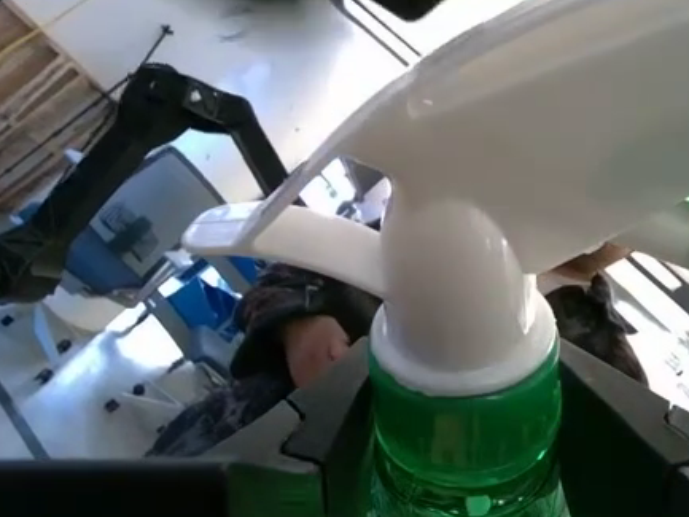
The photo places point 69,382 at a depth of 2.6 m.
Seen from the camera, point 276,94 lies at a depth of 3.3 m.
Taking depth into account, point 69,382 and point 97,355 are 0.4 m apart.
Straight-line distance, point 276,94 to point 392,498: 3.4 m.
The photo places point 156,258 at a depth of 2.8 m.
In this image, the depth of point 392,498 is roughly 0.1 m.
